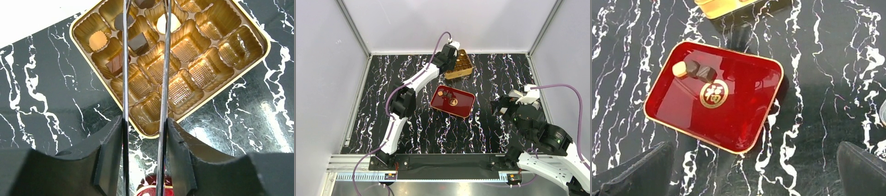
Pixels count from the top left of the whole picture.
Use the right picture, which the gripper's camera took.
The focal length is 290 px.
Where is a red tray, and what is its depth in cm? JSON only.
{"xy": [740, 109], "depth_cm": 49.1}
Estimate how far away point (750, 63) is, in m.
0.513
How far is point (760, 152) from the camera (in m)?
0.456
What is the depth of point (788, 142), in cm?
44.7
